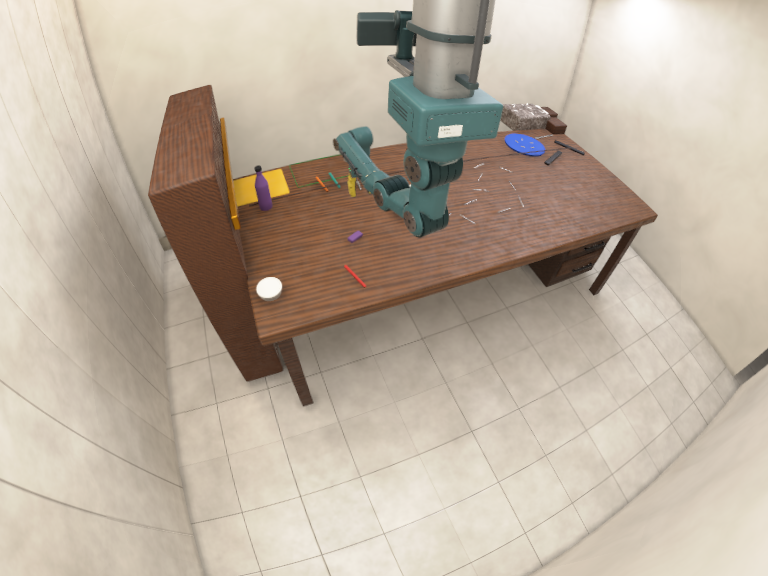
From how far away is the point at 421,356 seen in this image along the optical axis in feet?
6.764

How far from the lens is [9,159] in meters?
0.723

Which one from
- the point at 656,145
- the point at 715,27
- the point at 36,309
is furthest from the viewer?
the point at 656,145

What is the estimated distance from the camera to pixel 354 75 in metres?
2.140

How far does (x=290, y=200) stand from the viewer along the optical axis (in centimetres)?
167.4

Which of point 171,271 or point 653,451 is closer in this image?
point 653,451

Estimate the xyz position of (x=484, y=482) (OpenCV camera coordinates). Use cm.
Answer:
(48.6, 94.0, 161.9)

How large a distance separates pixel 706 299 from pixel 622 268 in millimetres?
747

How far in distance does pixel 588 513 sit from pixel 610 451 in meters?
0.381

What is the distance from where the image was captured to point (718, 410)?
5.849ft

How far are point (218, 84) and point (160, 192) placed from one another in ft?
4.264

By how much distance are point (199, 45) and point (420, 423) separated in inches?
92.77

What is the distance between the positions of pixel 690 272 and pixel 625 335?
82.5cm

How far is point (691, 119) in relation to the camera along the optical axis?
5.973ft

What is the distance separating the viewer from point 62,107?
1.088 metres

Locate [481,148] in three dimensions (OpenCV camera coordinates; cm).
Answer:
(56.8, -81.3, 205.3)

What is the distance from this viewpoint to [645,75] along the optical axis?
2.028 meters

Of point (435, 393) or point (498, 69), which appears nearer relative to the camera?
point (435, 393)

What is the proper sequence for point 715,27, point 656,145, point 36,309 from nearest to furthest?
point 36,309 → point 715,27 → point 656,145

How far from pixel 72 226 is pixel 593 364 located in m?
2.785

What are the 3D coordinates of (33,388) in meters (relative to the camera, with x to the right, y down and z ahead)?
(-0.977, 0.280, 0.706)

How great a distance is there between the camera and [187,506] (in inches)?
57.21
